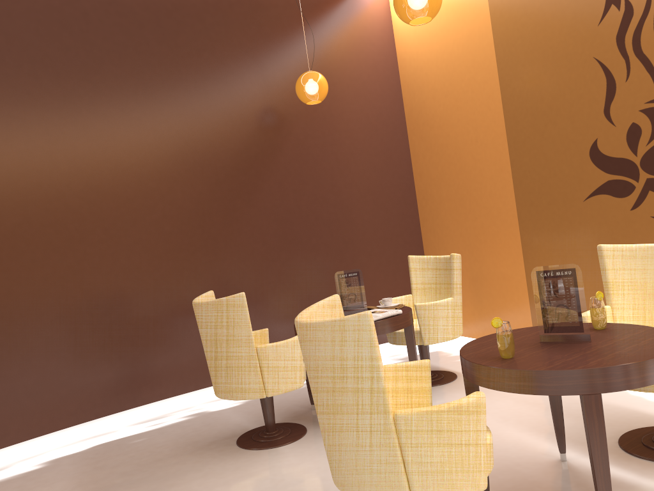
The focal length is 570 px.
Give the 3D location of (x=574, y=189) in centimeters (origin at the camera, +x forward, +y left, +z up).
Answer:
(419, -183, 41)

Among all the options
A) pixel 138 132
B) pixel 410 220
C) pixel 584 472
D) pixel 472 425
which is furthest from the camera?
pixel 410 220

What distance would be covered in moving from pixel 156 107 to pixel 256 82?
3.35 ft

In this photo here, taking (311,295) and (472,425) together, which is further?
(311,295)

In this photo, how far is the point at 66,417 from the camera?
4.37 metres

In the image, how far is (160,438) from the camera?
4103 mm

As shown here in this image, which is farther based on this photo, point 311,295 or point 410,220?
point 410,220

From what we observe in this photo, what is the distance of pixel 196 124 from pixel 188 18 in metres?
0.98

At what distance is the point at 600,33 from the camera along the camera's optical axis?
381cm

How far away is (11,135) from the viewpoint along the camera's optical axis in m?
4.29

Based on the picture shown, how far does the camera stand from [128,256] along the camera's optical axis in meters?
4.76

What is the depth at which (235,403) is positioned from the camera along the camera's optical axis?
479 cm

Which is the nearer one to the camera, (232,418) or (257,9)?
(232,418)

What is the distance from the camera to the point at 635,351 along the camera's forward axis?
84.3 inches

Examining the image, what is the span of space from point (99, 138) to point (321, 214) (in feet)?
7.11

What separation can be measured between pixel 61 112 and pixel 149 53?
0.95m

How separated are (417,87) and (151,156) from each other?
9.13ft

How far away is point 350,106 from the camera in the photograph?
590 cm

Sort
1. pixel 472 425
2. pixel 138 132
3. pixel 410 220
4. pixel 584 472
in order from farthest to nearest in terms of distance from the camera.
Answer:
pixel 410 220 → pixel 138 132 → pixel 584 472 → pixel 472 425

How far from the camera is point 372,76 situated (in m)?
6.02

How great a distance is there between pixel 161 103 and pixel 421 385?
3.67 meters

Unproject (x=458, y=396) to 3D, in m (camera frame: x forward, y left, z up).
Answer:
(4.12, -0.96, -1.09)

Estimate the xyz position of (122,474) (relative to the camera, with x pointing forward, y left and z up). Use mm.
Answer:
(3509, 1268, -1414)
